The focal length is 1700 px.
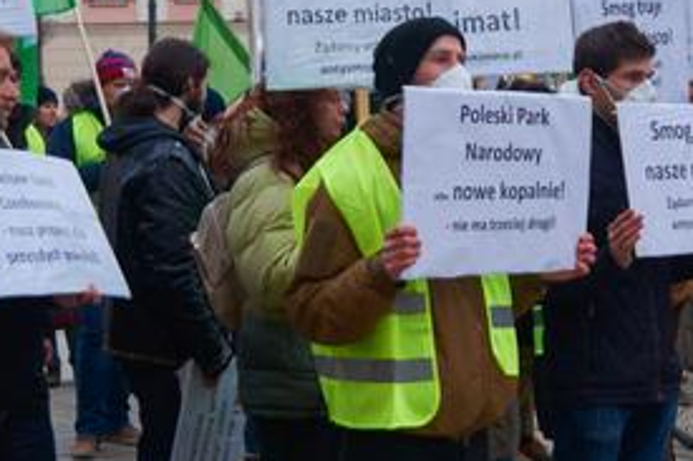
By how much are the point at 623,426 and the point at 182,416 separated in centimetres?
161

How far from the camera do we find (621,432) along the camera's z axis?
511 cm

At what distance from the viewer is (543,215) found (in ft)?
14.4

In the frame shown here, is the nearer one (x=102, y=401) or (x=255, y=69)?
(x=255, y=69)

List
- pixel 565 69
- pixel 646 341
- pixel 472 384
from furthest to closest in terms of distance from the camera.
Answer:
pixel 565 69 > pixel 646 341 > pixel 472 384

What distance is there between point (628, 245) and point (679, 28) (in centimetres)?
357

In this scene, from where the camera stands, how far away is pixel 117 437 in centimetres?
1006

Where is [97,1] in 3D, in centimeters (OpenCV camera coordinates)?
(-813, -751, 5660)

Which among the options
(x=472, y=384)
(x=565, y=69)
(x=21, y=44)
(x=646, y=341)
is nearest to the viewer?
(x=472, y=384)

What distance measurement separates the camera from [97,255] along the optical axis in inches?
196

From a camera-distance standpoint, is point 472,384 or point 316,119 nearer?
point 472,384

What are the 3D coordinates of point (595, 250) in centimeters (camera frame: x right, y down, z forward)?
(71, 6, 477)

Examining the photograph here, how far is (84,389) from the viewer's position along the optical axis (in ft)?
32.1

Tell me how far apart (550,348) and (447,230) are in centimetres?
109

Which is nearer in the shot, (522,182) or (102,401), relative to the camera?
(522,182)

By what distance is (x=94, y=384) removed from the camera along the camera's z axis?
9.75 metres

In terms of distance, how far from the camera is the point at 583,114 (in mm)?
4543

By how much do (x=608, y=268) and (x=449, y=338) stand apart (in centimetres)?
94

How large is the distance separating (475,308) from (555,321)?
79cm

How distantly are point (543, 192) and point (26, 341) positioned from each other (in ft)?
5.25

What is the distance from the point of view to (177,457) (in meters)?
5.93

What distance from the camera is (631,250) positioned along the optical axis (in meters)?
4.90

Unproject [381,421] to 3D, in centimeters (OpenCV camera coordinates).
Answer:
(9, 48, 423)
